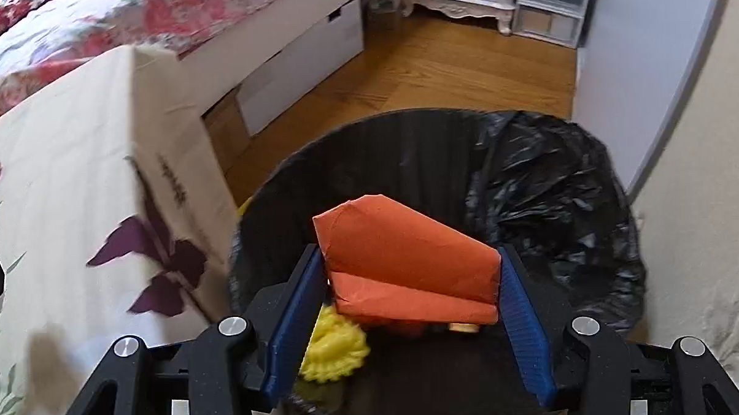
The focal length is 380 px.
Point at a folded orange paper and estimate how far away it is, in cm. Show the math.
Location: (404, 267)
Endpoints: (323, 257), (501, 265)
Apparent span = sqrt((501 - 323)^2 + (265 - 257)^2) = 178 px
True span ≈ 5.2 cm
Depth = focal length * true span / apparent span = 380 * 5.2 / 178 = 11.1 cm
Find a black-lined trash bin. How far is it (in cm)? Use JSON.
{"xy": [564, 187], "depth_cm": 27.5}
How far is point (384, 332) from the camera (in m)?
0.256
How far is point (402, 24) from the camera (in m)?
1.685
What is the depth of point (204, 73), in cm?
79.8
